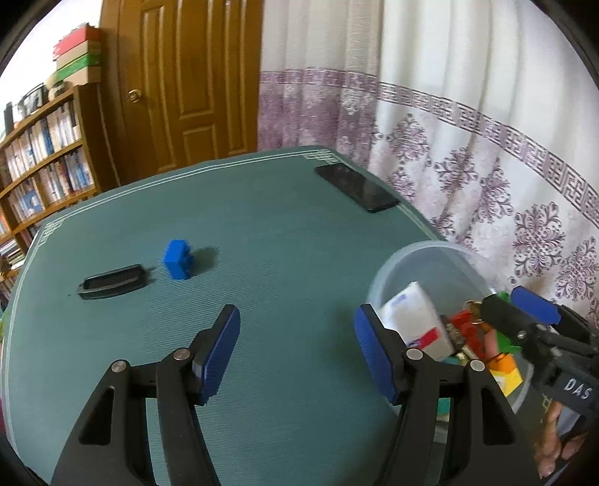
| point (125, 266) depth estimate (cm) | 24.0 |
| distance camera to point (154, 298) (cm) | 21.3 |
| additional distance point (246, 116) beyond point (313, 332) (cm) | 86.0 |
